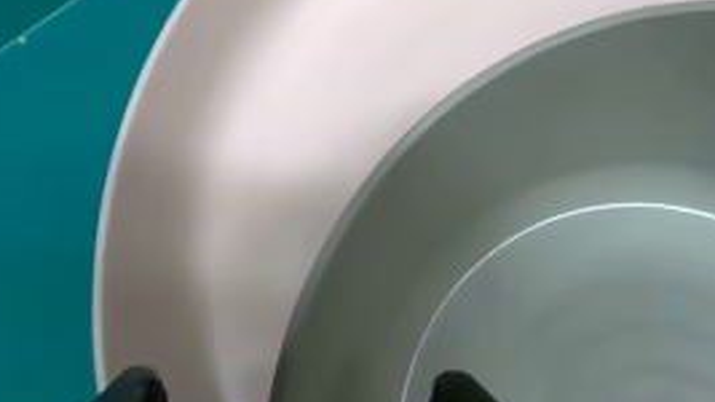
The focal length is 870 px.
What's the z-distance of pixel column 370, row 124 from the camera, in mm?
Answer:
161mm.
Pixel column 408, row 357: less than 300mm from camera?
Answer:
Yes.
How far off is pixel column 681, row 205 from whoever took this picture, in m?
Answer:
0.150m.
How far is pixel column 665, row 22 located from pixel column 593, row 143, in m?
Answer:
0.025m.
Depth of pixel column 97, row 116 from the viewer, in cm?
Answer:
16.4cm.
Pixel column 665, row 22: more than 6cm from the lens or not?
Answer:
Yes.
